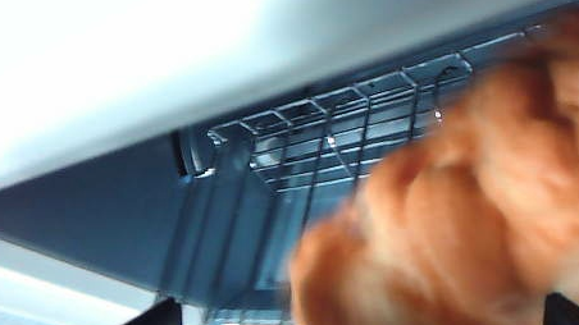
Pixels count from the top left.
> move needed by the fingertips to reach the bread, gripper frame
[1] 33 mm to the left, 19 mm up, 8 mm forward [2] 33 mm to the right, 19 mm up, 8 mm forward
2
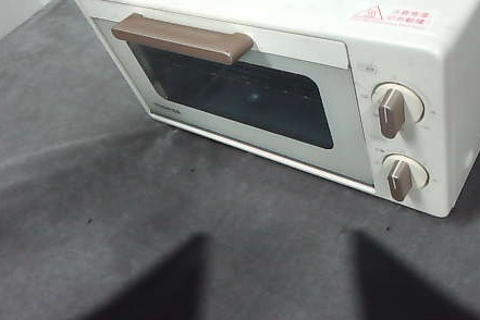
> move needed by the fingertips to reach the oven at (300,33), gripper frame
16 mm to the right, 12 mm up, 233 mm forward
